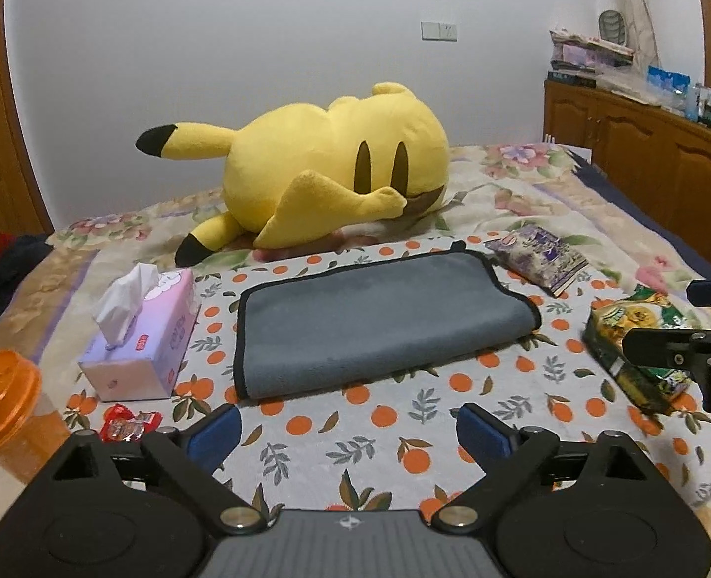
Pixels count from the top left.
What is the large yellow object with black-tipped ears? It is a plush toy lying on its side.
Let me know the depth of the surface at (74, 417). That's 284mm.
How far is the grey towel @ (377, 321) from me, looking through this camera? That's 369mm.
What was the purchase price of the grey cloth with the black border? The photo cannot show its price.
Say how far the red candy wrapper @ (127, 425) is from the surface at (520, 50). Approximately 2030mm.
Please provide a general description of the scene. The photo shows a bedroom scene in which various items rest on a floral-patterned surface and a white cloth printed with orange fruit. A plush toy, a folded grey cloth, a tissue box and several packets are arranged there. A wooden cabinet with items piled on top stands in the background, and black gripper parts are visible in the foreground.
